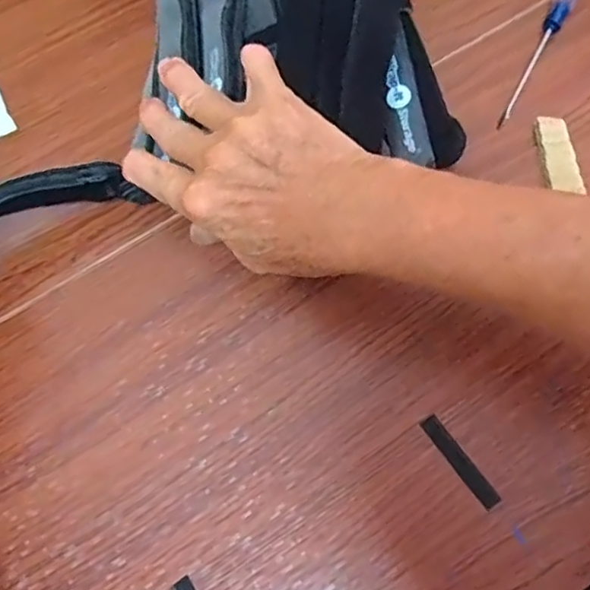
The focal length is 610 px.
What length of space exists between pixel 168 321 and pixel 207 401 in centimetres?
5.2

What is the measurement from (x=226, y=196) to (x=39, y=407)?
16.6 centimetres

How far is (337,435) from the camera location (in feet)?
1.063

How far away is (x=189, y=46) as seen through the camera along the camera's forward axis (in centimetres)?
36.0

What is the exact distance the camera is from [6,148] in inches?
15.63

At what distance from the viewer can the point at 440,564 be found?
0.297 m

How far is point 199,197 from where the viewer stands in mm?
288

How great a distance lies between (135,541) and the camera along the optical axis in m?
0.313

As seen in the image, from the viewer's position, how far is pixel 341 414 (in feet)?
1.071

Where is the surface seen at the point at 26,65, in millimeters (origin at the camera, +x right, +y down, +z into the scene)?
(-173, -148, 419)

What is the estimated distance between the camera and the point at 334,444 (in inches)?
12.70

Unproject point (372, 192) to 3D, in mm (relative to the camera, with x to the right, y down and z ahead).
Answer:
(34, -42, 259)

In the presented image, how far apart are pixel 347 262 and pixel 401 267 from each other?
2.4 centimetres

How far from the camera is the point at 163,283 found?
1.170ft

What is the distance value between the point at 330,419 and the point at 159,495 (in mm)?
99

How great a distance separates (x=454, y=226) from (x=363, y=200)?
0.133 ft

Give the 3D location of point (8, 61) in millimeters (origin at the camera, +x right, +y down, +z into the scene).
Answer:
(-185, -150, 420)
